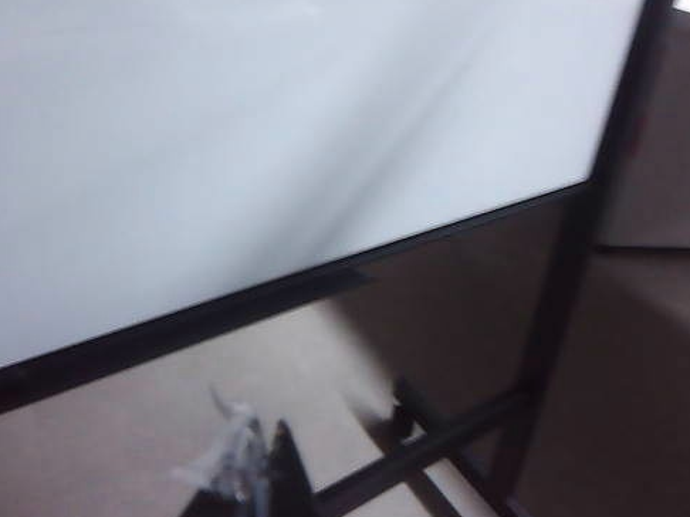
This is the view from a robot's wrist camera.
Find the left/right offset of the whiteboard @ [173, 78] relative to the tips of the gripper. Reply in plain English.
Answer: 9.1 centimeters left, roughly.
In the direction the fingers point, how far is the whiteboard ahead of the jaws? Reply in plain English.
Answer: Roughly 32.8 centimeters.
